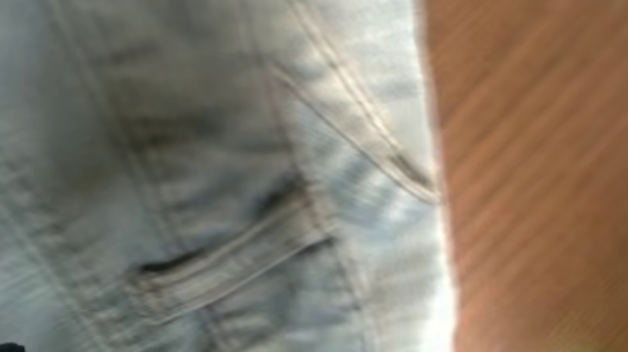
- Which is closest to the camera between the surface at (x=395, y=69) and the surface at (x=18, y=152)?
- The closer one is the surface at (x=18, y=152).
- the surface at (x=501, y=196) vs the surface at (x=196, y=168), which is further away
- I'd go with the surface at (x=501, y=196).
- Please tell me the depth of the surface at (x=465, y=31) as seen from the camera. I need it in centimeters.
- Roughly 18.3 cm.
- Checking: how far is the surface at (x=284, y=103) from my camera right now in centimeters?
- Roughly 16.9 cm from the viewpoint.
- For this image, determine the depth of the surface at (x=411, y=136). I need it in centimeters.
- That's 18.7 cm.
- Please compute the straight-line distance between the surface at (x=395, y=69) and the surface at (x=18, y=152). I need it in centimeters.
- That's roughly 12.0 cm.
